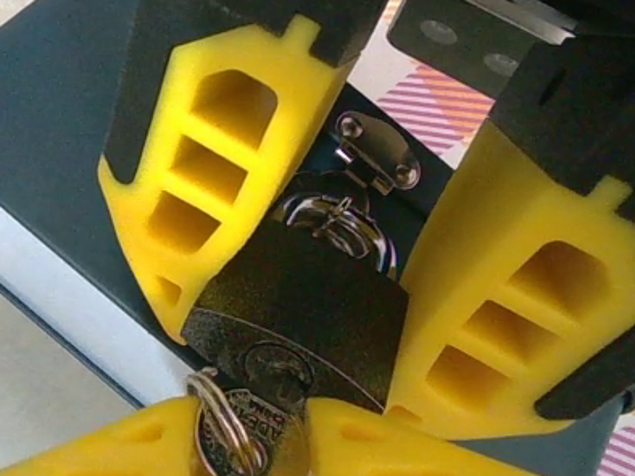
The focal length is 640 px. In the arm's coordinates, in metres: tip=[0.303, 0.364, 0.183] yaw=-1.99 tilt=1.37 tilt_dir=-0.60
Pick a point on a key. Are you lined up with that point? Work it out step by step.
Key: at (223, 433)
Where the gripper would land if lowered vertically: (254, 434)
Gap right in the image ≈ -0.007 m
Gap up in the image ≈ -0.002 m
Image right, in the arm's axes = (cos(yaw), sin(yaw)) = (cos(-1.99), sin(-1.99)) = (-0.407, -0.913)
Image up, in the arm's axes = (-sin(yaw), cos(yaw)) = (0.913, -0.407)
Move = gap right × image right + gap up × image up = -0.007 × (-0.407, -0.913) + (-0.002) × (0.913, -0.407) = (0.001, 0.007) m
Target = tip + move = (0.303, 0.364) + (0.001, 0.007) = (0.304, 0.371) m
Distance to move = √(0.001² + 0.007²) = 0.007 m
Lined up (within 0.02 m)? 0.007 < 0.02, so yes
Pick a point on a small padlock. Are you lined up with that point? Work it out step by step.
Small padlock: at (292, 308)
Where the gripper would land if lowered vertically: (254, 434)
Gap right in the image ≈ -0.003 m
Gap up in the image ≈ 0.014 m
Image right, in the arm's axes = (cos(yaw), sin(yaw)) = (cos(-1.99), sin(-1.99)) = (-0.407, -0.913)
Image up, in the arm's axes = (-sin(yaw), cos(yaw)) = (0.913, -0.407)
Move = gap right × image right + gap up × image up = -0.003 × (-0.407, -0.913) + 0.014 × (0.913, -0.407) = (0.014, -0.003) m
Target = tip + move = (0.303, 0.364) + (0.014, -0.003) = (0.317, 0.361) m
Distance to move = √(0.014² + (-0.003)²) = 0.014 m
Lined up (within 0.02 m)? 0.014 < 0.02, so yes
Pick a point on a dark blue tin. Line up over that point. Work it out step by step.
Dark blue tin: at (44, 115)
Where the gripper would land if lowered vertically: (254, 434)
Gap right in the image ≈ -0.041 m
Gap up in the image ≈ 0.065 m
Image right, in the arm's axes = (cos(yaw), sin(yaw)) = (cos(-1.99), sin(-1.99)) = (-0.407, -0.913)
Image up, in the arm's axes = (-sin(yaw), cos(yaw)) = (0.913, -0.407)
Move = gap right × image right + gap up × image up = -0.041 × (-0.407, -0.913) + 0.065 × (0.913, -0.407) = (0.076, 0.011) m
Target = tip + move = (0.303, 0.364) + (0.076, 0.011) = (0.379, 0.375) m
Distance to move = √(0.076² + 0.011²) = 0.077 m
Already lined up (within 0.02 m)? 0.077 ≥ 0.02, so no
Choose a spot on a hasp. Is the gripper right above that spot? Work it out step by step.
Hasp: at (368, 149)
Where the gripper would land if lowered vertically: (254, 434)
Gap right in the image ≈ 0.016 m
Gap up in the image ≈ 0.064 m
Image right, in the arm's axes = (cos(yaw), sin(yaw)) = (cos(-1.99), sin(-1.99)) = (-0.407, -0.913)
Image up, in the arm's axes = (-sin(yaw), cos(yaw)) = (0.913, -0.407)
Move = gap right × image right + gap up × image up = 0.016 × (-0.407, -0.913) + 0.064 × (0.913, -0.407) = (0.052, -0.041) m
Target = tip + move = (0.303, 0.364) + (0.052, -0.041) = (0.355, 0.323) m
Distance to move = √(0.052² + (-0.041)²) = 0.066 m
Lined up (within 0.02 m)? 0.066 ≥ 0.02, so no
